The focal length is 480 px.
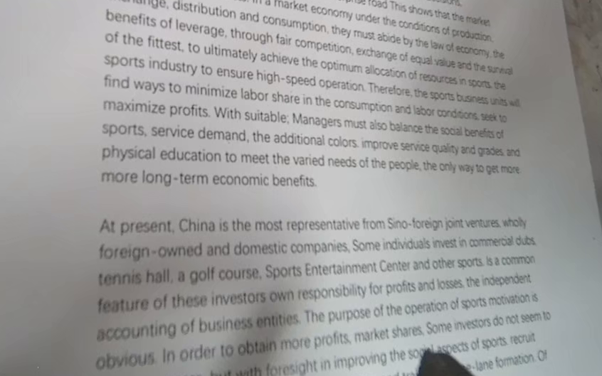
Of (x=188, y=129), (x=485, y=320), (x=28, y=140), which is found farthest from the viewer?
(x=485, y=320)

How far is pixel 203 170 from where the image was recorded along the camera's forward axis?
12.0 cm

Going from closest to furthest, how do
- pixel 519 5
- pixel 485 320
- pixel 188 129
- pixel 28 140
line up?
pixel 28 140
pixel 188 129
pixel 485 320
pixel 519 5

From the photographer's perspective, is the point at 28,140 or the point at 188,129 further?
the point at 188,129

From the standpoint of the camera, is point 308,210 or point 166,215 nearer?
point 166,215

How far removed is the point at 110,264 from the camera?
10.6 centimetres

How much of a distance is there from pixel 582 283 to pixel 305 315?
11.1cm

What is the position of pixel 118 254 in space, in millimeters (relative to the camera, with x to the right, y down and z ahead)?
(-42, 14, 107)

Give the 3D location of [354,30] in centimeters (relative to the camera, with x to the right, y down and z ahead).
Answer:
(1.6, -4.6, 15.0)

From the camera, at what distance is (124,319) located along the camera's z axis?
0.351ft

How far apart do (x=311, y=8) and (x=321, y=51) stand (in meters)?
0.013

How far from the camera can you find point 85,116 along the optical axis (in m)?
0.104

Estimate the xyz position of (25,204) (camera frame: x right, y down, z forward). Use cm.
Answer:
(-6.0, 0.4, 9.6)

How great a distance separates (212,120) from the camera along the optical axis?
12.2 cm

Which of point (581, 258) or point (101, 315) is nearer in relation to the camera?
point (101, 315)

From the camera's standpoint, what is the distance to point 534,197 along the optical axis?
0.609ft

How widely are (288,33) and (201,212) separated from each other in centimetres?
5.5

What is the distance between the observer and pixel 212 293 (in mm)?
119

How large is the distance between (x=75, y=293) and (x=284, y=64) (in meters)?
0.078

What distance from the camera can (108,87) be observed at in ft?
0.352

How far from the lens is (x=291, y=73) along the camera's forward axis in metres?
0.136

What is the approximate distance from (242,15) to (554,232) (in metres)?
0.130

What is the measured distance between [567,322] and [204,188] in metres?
0.134
